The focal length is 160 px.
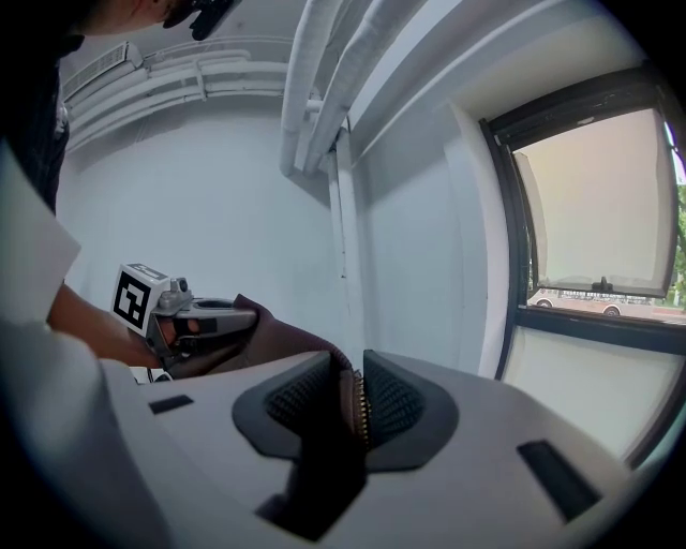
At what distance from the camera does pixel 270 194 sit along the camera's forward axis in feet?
3.907

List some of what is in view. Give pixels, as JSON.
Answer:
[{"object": "jacket", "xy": [284, 341]}]

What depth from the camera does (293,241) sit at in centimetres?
127.3

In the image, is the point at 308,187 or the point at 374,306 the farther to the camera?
the point at 308,187

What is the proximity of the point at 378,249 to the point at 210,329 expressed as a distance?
99.4 cm

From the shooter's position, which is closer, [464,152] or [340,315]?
[464,152]

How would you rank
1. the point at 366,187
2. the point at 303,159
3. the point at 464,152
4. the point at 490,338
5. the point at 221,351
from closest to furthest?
the point at 221,351 < the point at 464,152 < the point at 490,338 < the point at 366,187 < the point at 303,159

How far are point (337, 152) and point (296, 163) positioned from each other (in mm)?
556

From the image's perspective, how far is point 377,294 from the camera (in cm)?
112.8

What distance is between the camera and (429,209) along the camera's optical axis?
0.637 m

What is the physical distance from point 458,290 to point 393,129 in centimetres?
89.5

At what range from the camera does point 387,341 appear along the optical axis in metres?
1.079

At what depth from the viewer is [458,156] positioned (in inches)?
17.38

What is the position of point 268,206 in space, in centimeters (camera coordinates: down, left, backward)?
(-54.1, 62.7, -118.9)

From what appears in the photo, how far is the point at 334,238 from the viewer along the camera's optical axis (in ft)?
3.614

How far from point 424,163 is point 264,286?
1.293m

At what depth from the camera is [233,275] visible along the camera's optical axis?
1.095 meters

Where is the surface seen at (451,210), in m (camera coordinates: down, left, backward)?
(-0.239, -0.404, -0.536)
